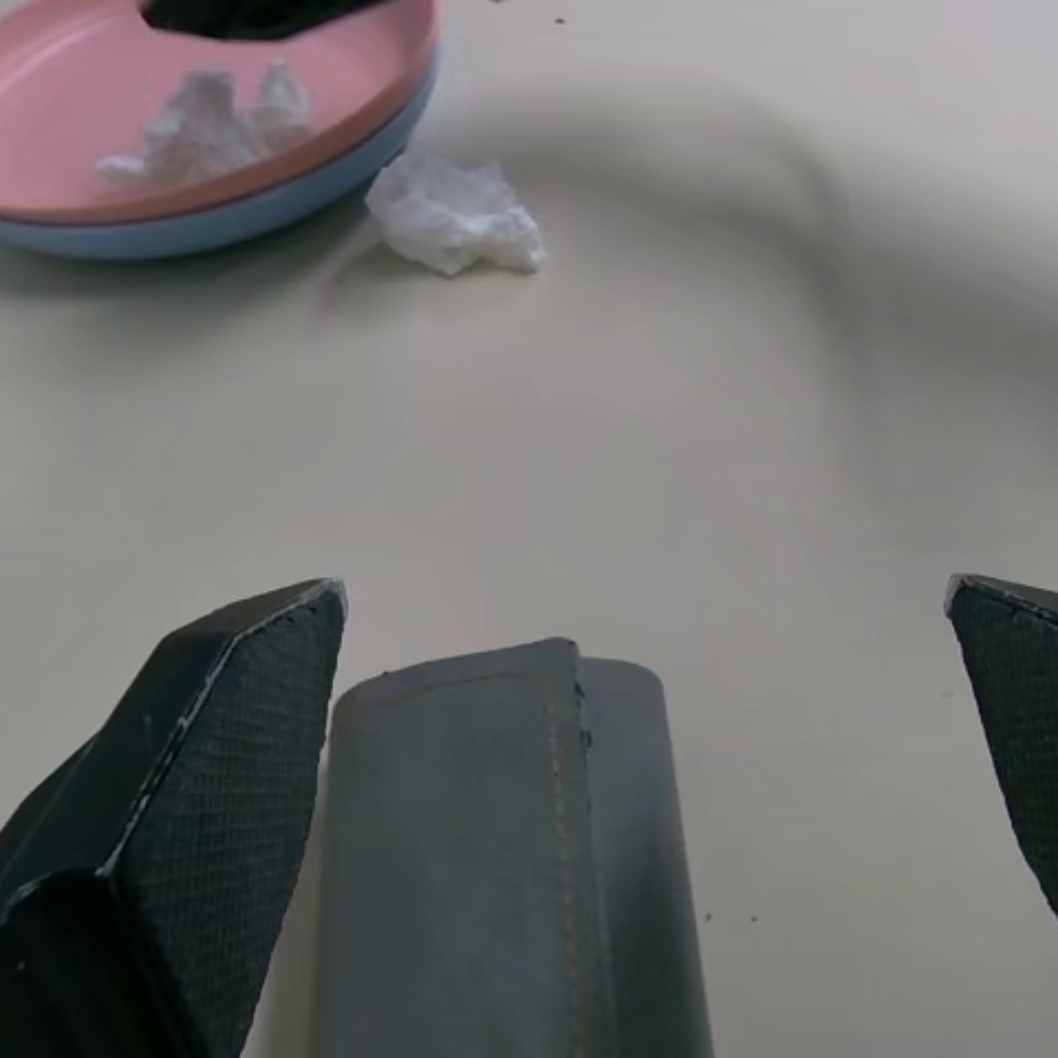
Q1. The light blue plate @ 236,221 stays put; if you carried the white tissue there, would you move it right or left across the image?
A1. left

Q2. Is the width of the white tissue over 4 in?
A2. no

